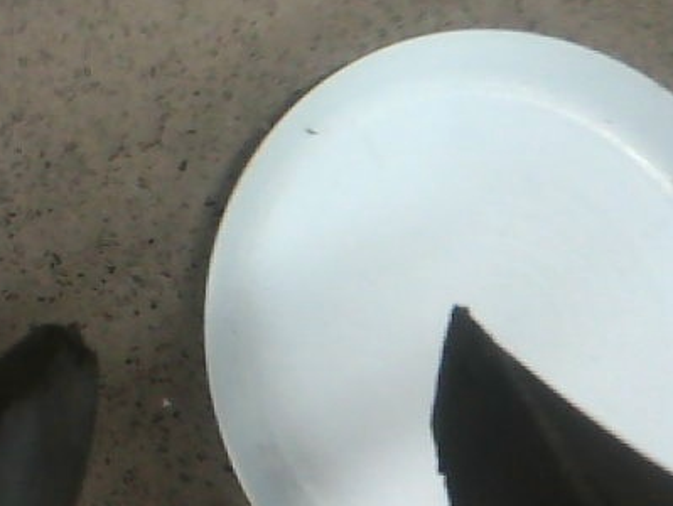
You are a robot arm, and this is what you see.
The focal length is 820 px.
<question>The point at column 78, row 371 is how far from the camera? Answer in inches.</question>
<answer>Its depth is about 4.4 in.</answer>
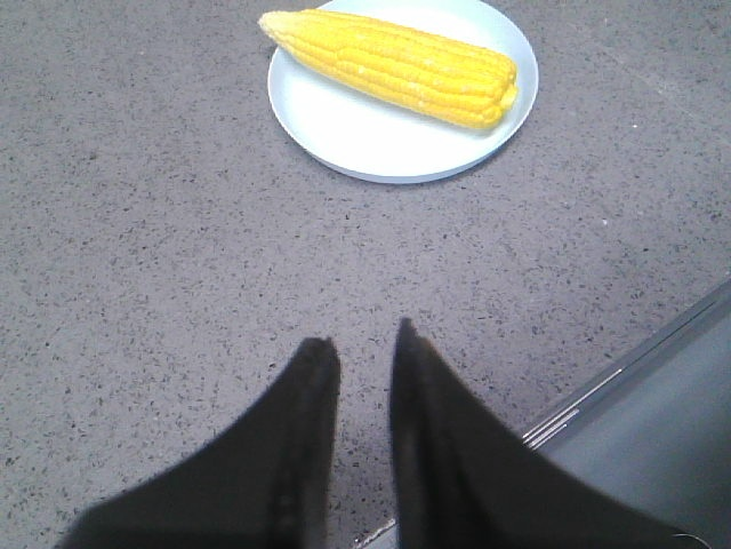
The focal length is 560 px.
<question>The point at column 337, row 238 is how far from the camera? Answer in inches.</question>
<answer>Its depth is about 13.4 in.</answer>
